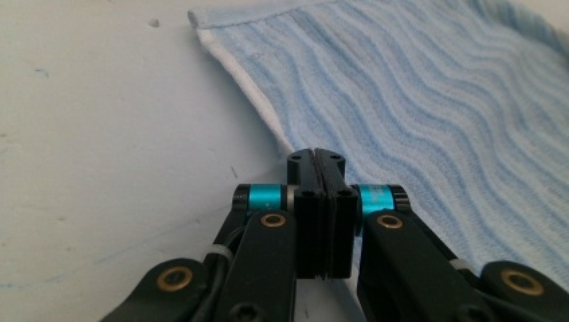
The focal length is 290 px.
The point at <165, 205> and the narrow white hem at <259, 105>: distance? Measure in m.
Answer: 0.056
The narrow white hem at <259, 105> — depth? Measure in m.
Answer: 0.127
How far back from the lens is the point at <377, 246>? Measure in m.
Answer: 0.066
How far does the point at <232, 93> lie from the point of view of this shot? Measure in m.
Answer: 0.143
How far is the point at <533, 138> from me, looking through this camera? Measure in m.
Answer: 0.167
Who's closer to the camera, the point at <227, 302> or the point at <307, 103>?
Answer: point at <227, 302>
